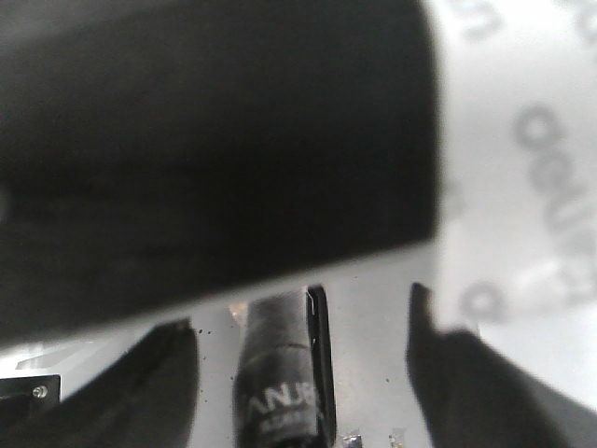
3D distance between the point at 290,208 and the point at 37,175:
9.2 centimeters.
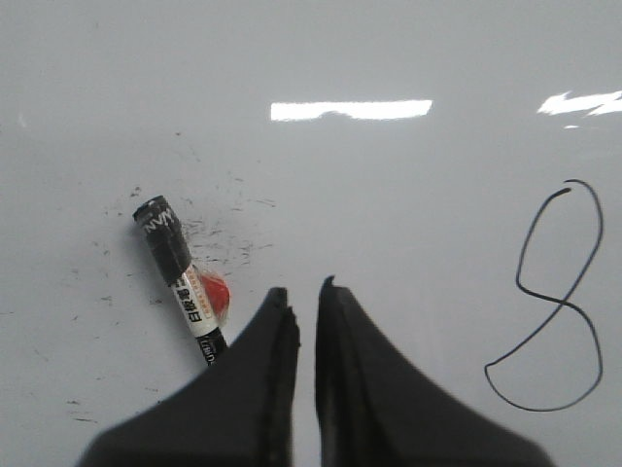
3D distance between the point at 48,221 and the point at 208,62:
12.8 centimeters.
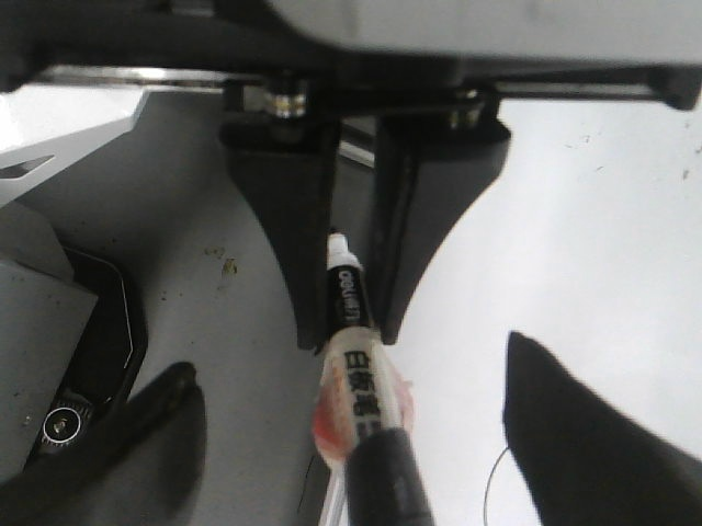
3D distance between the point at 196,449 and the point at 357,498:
3.5 centimeters.
